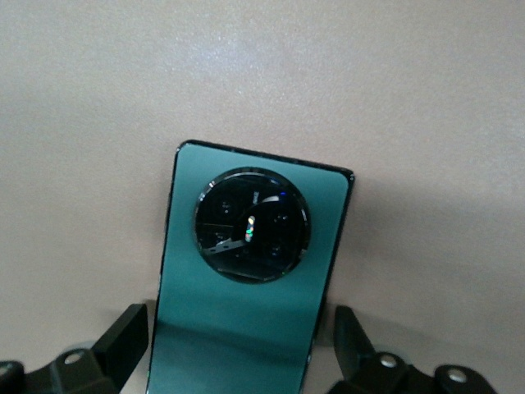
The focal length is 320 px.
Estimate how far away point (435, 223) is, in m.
0.132
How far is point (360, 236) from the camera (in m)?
0.136
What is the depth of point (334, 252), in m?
0.131
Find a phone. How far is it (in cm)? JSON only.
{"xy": [254, 219], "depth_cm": 12.6}
